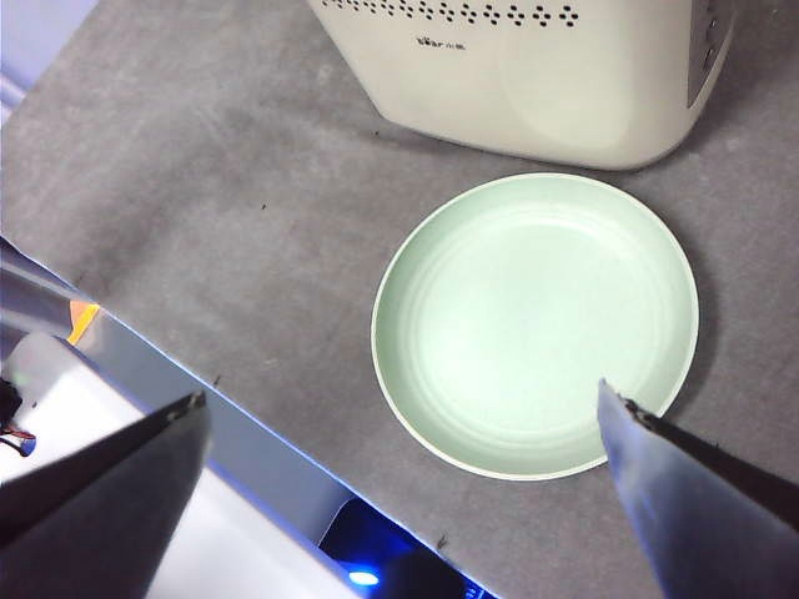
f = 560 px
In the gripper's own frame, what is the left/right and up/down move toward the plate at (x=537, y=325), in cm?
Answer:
8.4 cm right, then 7.6 cm down
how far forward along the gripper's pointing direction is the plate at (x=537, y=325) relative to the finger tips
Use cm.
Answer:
21.8 cm
